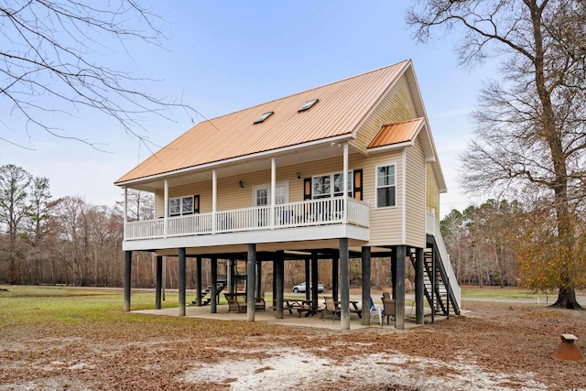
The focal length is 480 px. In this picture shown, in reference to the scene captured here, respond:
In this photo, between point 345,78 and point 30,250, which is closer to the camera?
point 345,78

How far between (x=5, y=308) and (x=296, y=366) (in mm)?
19941

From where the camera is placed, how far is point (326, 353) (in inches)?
418

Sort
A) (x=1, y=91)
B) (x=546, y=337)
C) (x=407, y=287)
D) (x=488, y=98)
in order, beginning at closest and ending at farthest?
(x=1, y=91)
(x=546, y=337)
(x=488, y=98)
(x=407, y=287)

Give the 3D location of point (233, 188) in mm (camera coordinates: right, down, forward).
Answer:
(-2519, -312, 20531)

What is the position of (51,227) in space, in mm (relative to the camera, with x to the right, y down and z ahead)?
(-30843, 4097, 61531)

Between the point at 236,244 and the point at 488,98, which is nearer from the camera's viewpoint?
the point at 236,244

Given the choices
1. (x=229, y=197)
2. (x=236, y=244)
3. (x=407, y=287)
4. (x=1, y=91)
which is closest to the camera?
(x=1, y=91)

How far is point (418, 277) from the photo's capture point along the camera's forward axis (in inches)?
668

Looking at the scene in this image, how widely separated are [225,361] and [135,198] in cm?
4578

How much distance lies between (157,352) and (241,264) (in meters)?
50.5

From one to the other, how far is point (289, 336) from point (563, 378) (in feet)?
23.1

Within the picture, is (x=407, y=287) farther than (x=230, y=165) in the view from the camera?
Yes

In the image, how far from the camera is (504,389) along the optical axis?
758 centimetres

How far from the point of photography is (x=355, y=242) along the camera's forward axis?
1598 centimetres

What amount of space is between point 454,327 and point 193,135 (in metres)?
15.1

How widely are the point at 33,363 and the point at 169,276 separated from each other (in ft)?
168

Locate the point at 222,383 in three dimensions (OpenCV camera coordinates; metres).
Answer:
(-1.14, 3.00, 7.70)

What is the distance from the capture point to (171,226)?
19.8 metres

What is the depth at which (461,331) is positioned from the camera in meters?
15.5

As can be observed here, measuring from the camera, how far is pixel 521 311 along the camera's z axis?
2392 centimetres

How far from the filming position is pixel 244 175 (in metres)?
20.1

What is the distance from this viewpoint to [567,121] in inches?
348
